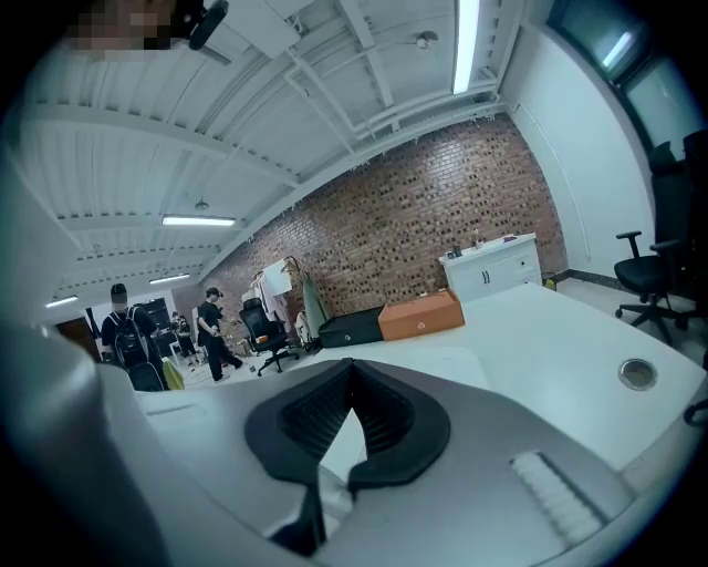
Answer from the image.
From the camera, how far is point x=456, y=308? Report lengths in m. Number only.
0.41
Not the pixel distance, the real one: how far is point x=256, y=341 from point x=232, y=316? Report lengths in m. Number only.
2.48
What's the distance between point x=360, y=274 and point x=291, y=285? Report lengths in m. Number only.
1.02
